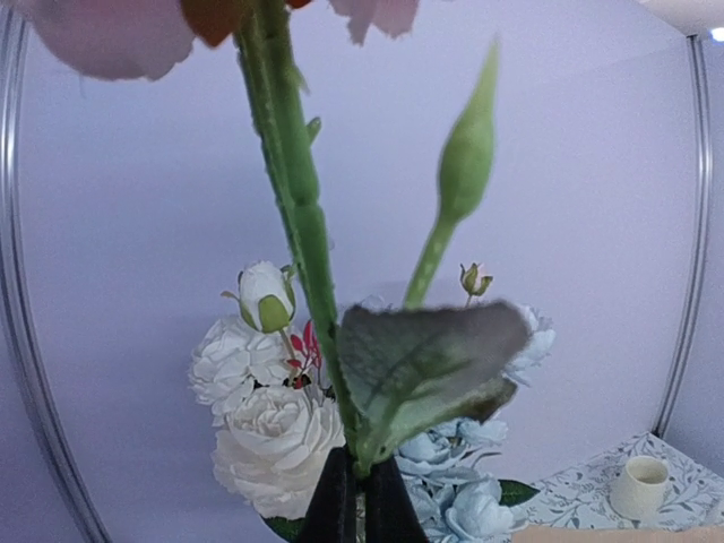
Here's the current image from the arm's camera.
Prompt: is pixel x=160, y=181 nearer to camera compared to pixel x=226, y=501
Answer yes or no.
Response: Yes.

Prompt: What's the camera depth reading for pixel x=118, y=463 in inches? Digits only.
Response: 16.2

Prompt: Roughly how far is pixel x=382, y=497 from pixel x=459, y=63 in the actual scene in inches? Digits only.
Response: 19.6

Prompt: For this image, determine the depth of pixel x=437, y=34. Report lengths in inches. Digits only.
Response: 16.7

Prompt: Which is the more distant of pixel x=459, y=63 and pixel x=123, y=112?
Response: pixel x=459, y=63

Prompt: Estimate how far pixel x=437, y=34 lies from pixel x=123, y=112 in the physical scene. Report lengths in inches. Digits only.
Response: 15.3

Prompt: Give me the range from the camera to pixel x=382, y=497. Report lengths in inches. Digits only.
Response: 2.7

